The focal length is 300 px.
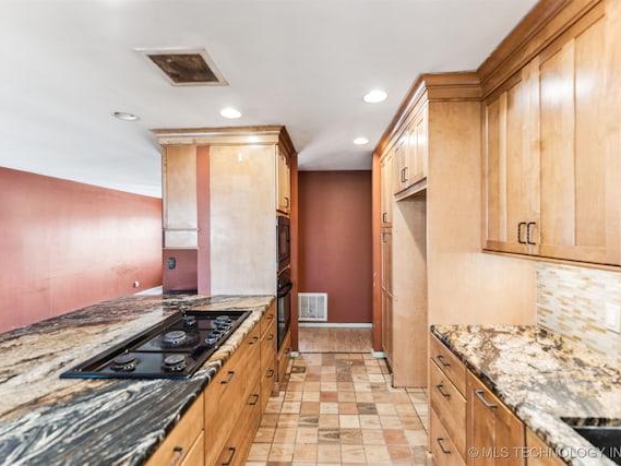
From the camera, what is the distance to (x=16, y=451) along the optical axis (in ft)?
2.69

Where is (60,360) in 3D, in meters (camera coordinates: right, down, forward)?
(-1.12, 0.57, 1.39)

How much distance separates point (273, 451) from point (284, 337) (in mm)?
1169

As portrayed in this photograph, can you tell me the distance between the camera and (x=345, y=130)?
287cm

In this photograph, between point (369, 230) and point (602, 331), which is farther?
point (369, 230)

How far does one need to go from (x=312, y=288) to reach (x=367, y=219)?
1412 millimetres

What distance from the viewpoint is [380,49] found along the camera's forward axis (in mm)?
1585

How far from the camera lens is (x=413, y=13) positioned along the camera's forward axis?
4.33 feet

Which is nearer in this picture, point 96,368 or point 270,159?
point 96,368

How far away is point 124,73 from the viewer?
6.04 ft

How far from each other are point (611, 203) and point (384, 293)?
8.49ft

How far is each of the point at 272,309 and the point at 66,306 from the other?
468cm

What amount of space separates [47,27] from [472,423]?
262 cm

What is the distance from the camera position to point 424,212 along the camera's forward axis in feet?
9.44

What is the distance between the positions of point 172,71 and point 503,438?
7.83 feet

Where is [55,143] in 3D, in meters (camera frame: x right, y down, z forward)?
(-2.70, -0.94, 3.26)

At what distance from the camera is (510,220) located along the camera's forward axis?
1.57 meters

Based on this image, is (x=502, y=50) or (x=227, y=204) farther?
(x=227, y=204)

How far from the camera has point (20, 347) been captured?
1.55m

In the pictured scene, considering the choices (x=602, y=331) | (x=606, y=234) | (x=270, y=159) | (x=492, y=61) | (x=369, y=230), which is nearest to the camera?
(x=606, y=234)

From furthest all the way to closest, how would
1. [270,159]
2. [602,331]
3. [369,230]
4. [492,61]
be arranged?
[369,230]
[270,159]
[492,61]
[602,331]

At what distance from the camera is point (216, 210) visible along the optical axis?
2.90 metres

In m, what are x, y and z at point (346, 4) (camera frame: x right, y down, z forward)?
(0.15, -0.97, 1.27)
